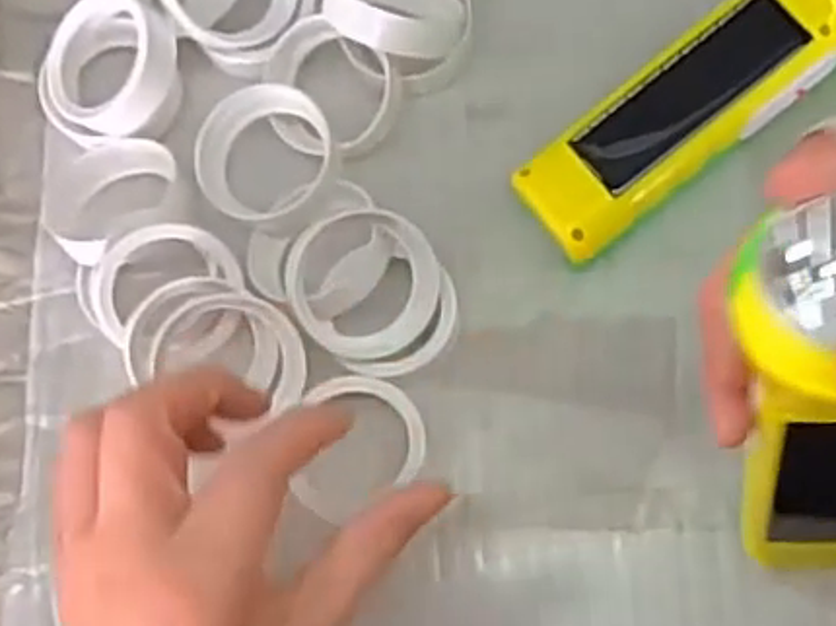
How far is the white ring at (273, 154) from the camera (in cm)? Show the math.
Edges: (265, 83), (265, 225)
Real span ≈ 5.5 cm
Span in the image = 225 - 83 = 142 px
Focal length ≈ 1090 px
Distance from the camera = focal length × real span / span in the image = 1090 × 5.5 / 142 = 42.2 cm
